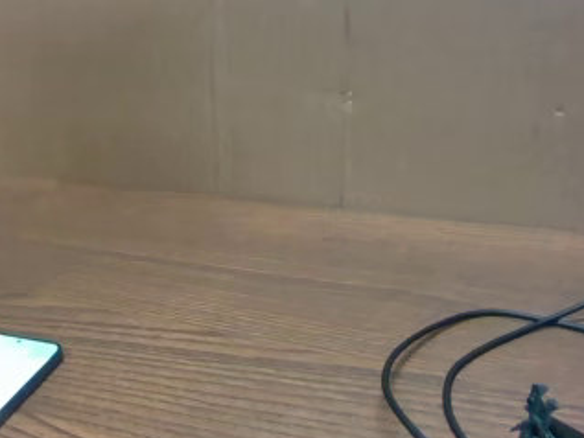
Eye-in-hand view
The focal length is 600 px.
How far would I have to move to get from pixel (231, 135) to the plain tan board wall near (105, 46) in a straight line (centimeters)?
about 18.2 centimeters
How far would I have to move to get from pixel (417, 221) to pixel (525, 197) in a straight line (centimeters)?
about 10.4 centimeters
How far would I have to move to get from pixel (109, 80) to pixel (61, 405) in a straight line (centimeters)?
about 43.5 centimeters
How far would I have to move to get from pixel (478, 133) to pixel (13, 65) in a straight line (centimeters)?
about 55.7 centimeters
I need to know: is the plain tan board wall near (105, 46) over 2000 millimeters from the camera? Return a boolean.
false
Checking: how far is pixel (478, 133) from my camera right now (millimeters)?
about 595 millimeters
